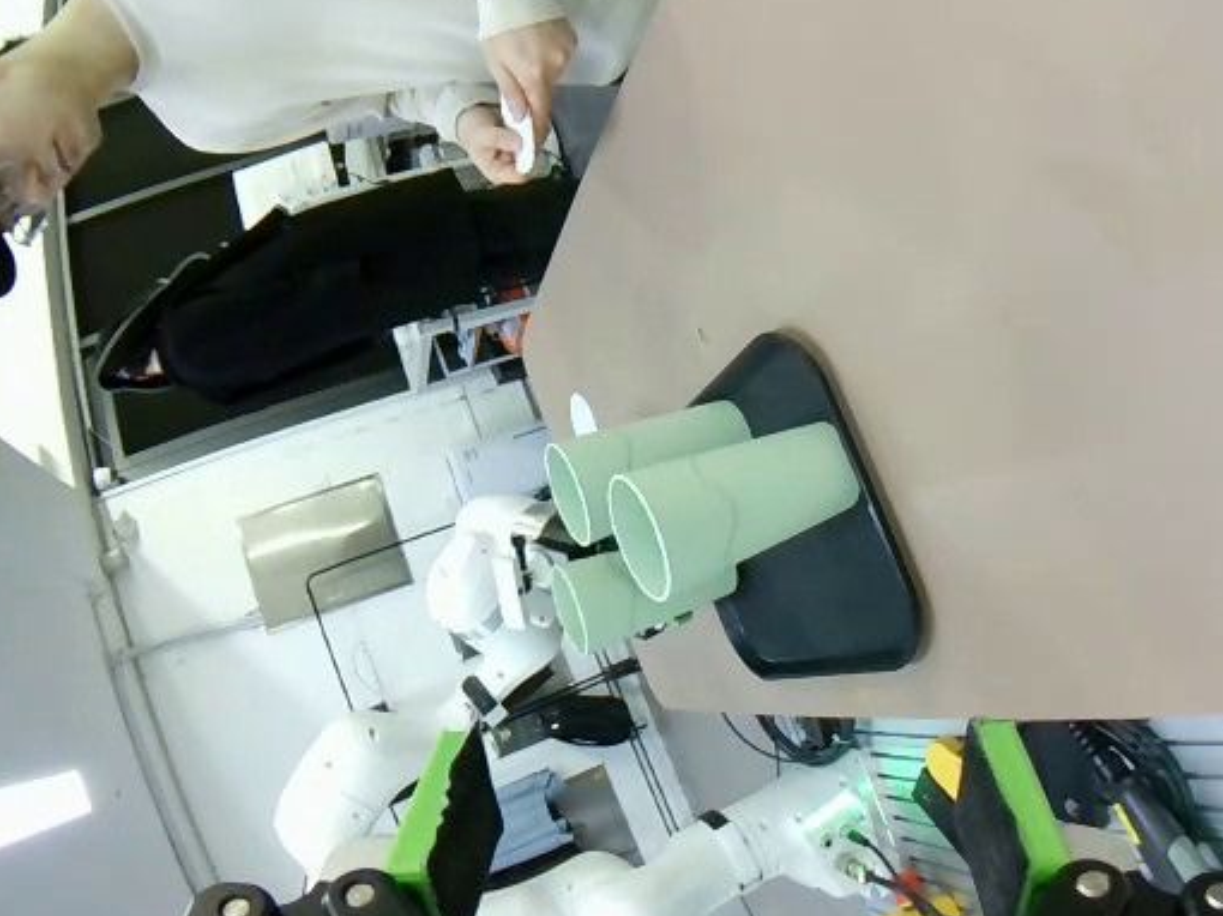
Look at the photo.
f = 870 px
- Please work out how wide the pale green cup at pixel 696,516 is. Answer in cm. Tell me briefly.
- The pale green cup at pixel 696,516 measures 7.4 centimetres across.
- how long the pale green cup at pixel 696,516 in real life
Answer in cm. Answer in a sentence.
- The span of the pale green cup at pixel 696,516 along its longest direction is 16.9 centimetres.
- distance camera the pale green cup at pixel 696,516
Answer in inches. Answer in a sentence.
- The distance from the camera to the pale green cup at pixel 696,516 is 21.0 inches.
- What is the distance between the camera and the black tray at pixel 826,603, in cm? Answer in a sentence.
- The camera sees the black tray at pixel 826,603 at a depth of 69.7 centimetres.
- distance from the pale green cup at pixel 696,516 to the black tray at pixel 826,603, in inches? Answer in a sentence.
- The distance of the pale green cup at pixel 696,516 from the black tray at pixel 826,603 is about 8.1 inches.
